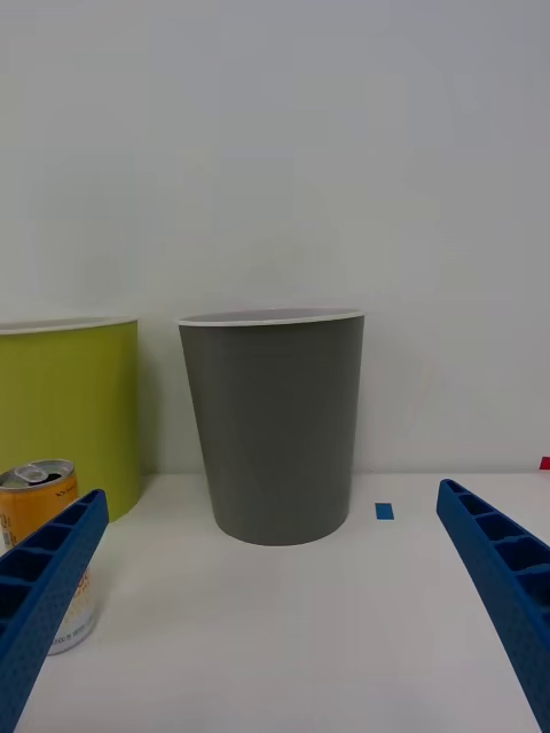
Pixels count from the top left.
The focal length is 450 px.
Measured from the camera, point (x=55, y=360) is 44cm away.
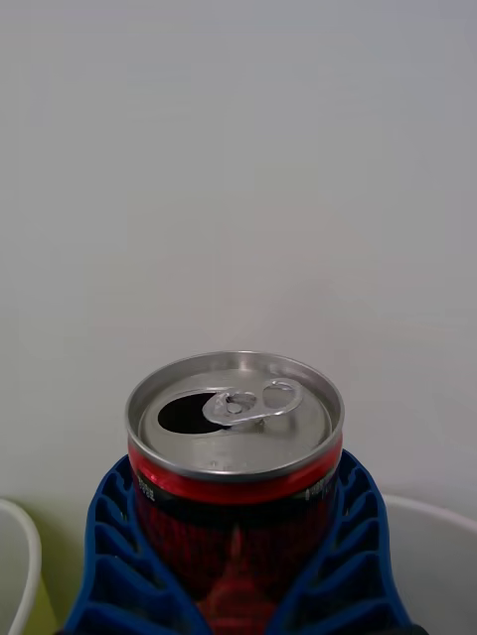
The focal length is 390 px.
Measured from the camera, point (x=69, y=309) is 19cm away.
